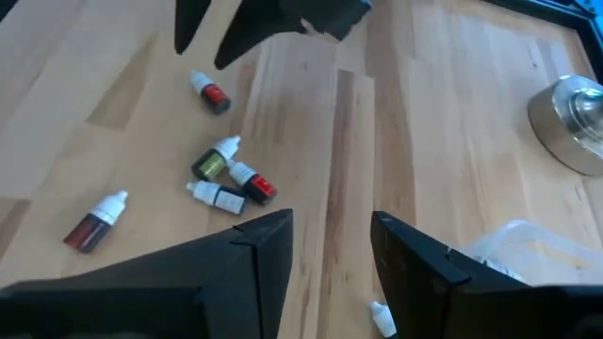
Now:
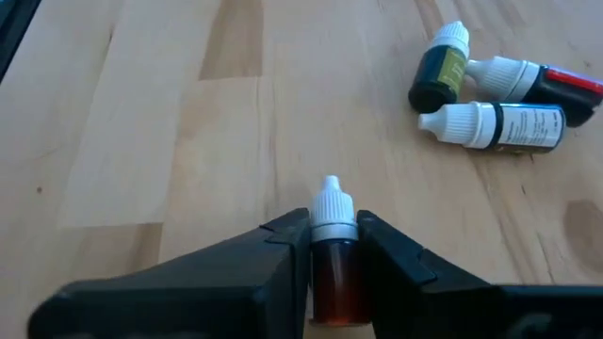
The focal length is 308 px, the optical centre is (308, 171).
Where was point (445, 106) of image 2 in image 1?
[199, 181]
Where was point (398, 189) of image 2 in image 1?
[168, 212]
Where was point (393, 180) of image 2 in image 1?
[169, 207]
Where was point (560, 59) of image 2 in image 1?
[283, 170]
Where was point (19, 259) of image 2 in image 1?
out of view
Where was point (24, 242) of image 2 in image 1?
out of view
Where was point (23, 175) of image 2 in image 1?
out of view
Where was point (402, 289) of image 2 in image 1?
on the gripper
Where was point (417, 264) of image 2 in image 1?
on the gripper
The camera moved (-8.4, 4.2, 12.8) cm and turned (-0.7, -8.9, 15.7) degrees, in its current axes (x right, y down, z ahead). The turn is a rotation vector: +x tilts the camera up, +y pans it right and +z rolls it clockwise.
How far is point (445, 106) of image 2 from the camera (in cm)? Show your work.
Match in image 1: (199, 181)
Lens distortion: small
With the camera's turn undone = (199, 181) rotated by (0.7, 8.9, -15.7) degrees = (256, 199)
Shift in x = 256 - 445 = -189 px
Pixels from centre = 256 - 308 = -52 px
Depth = (focal length · move right - pixels from centre · move ahead) / shift = (308 · (-8.4) - (-52) · 12.8) / (-189) = (-2587.2 - (-665.6)) / (-189) = -1921.6 / (-189) = 10.2 cm
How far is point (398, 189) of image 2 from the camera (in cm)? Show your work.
Match in image 1: (168, 212)
Lens distortion: small
With the camera's turn undone = (168, 212) rotated by (0.7, 8.9, -15.7) degrees = (237, 234)
Shift in x = 237 - 398 = -161 px
Pixels from centre = 237 - 308 = -71 px
Depth = (focal length · move right - pixels from centre · move ahead) / shift = (308 · (-8.4) - (-71) · 12.8) / (-161) = (-2587.2 - (-908.8)) / (-161) = -1678.4 / (-161) = 10.4 cm
